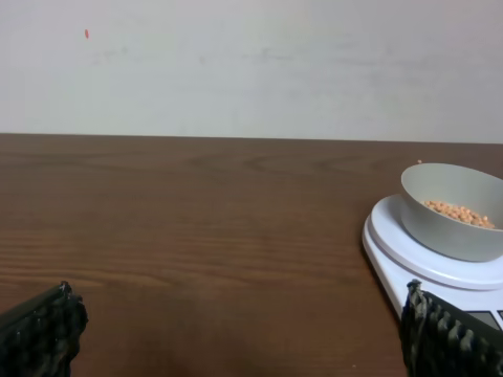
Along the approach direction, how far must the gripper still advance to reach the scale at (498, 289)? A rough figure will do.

6 inches

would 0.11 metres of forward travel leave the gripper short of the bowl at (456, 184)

Yes

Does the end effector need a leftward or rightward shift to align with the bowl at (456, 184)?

Right

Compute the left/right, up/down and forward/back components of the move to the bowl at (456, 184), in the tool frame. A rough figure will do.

Right: 9 inches; down: 3 inches; forward: 10 inches

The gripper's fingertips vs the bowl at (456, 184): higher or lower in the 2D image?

Lower

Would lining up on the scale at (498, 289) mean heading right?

Yes

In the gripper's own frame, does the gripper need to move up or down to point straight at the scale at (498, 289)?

Down

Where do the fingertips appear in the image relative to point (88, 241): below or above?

Below

